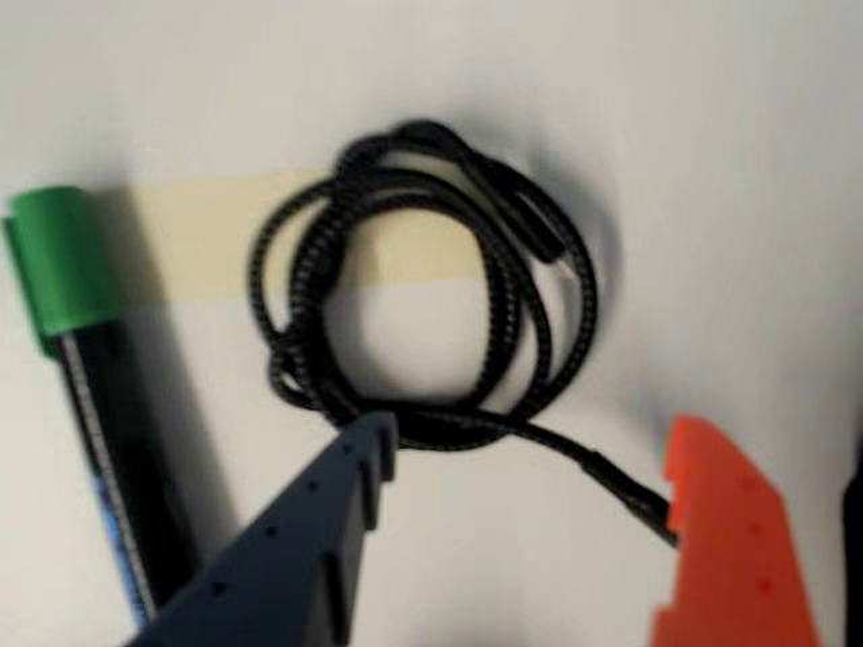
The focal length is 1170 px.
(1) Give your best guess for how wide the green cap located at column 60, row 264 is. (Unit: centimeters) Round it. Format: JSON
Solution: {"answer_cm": 2}
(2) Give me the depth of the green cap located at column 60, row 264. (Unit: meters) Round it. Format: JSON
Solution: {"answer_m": 0.26}
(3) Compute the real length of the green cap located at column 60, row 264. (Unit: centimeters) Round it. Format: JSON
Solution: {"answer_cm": 3}
